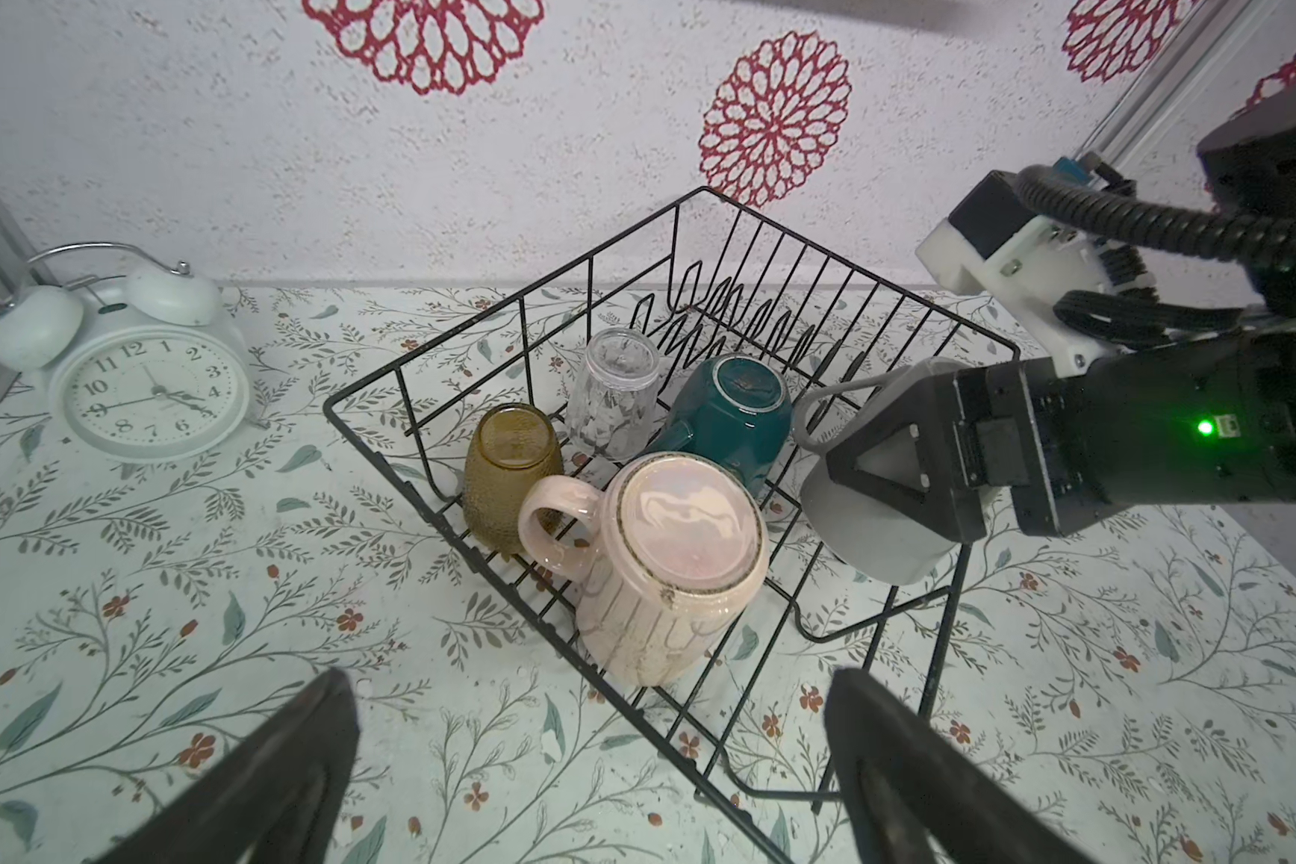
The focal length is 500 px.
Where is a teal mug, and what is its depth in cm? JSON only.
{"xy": [727, 423], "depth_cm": 30.0}
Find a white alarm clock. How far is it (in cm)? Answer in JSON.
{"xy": [130, 349], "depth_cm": 29.8}
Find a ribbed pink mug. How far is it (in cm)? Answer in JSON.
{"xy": [667, 573], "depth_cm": 22.3}
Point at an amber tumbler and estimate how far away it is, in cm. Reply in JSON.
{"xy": [513, 455], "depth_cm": 29.7}
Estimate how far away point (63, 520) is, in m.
0.332
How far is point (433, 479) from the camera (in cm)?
39.4
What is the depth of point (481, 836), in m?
0.265
